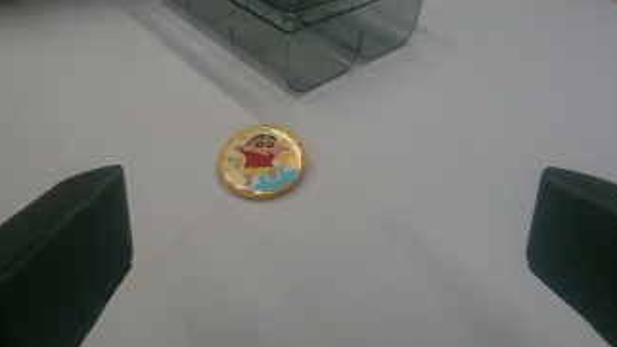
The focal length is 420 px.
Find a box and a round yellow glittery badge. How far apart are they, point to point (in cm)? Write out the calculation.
Box: at (303, 16), depth ≈ 22.6 cm
Round yellow glittery badge: at (263, 152), depth ≈ 20.7 cm
Gap across the image ≈ 7.7 cm
Depth gap = 22.6 - 20.7 = 1.9 cm
Distance = √(gap across the image² + depth gap²) = √(7.7² + 1.9²) = 7.9 cm
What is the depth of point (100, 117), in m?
0.243
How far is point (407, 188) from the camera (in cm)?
20.3
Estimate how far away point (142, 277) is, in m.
0.167
